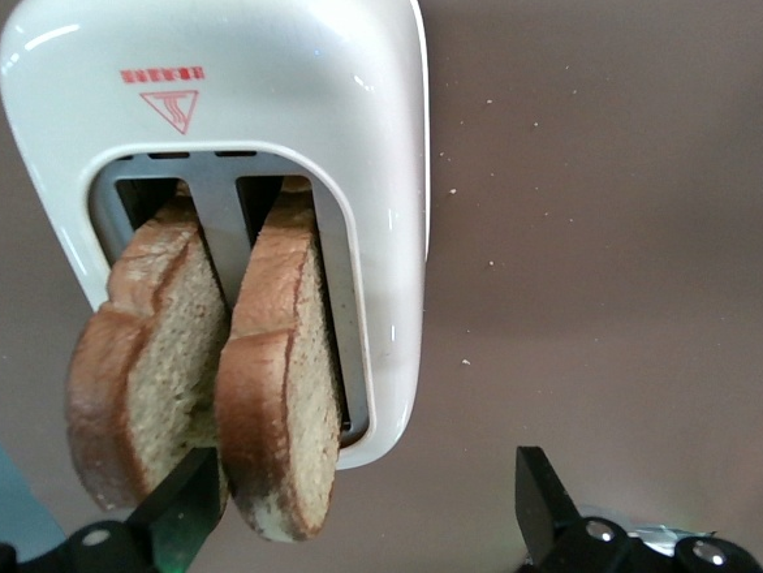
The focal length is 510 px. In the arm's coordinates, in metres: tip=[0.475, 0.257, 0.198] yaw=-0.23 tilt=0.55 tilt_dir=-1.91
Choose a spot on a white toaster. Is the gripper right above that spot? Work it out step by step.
White toaster: at (224, 70)
Spot straight below the gripper: (382, 356)
Error right in the picture ≈ -0.040 m
Error up in the picture ≈ 0.110 m
Picture right, in the arm's axes = (cos(yaw), sin(yaw)) = (cos(-0.23), sin(-0.23)) = (0.974, -0.228)
Picture up, in the arm's axes = (-sin(yaw), cos(yaw)) = (0.228, 0.974)
Move = error right · picture right + error up · picture up = -0.040 · (0.974, -0.228) + 0.110 · (0.228, 0.974) = (-0.014, 0.116) m
New position = tip + move = (0.475, 0.257) + (-0.014, 0.116) = (0.461, 0.373) m
Length of the move = √((-0.014)² + 0.116²) = 0.117 m
Lined up (within 0.02 m)? 0.117 ≥ 0.02, so no
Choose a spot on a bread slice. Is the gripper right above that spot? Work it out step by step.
Bread slice: at (276, 396)
Spot straight below the gripper: (382, 356)
Error right in the picture ≈ -0.023 m
Error up in the picture ≈ 0.040 m (measured in the arm's xy plane; from this camera angle, the point appears below the landing spot)
Picture right, in the arm's axes = (cos(yaw), sin(yaw)) = (cos(-0.23), sin(-0.23)) = (0.974, -0.228)
Picture up, in the arm's axes = (-sin(yaw), cos(yaw)) = (0.228, 0.974)
Move = error right · picture right + error up · picture up = -0.023 · (0.974, -0.228) + 0.040 · (0.228, 0.974) = (-0.013, 0.044) m
New position = tip + move = (0.475, 0.257) + (-0.013, 0.044) = (0.462, 0.301) m
Length of the move = √((-0.013)² + 0.044²) = 0.046 m
Lined up (within 0.02 m)? 0.046 ≥ 0.02, so no
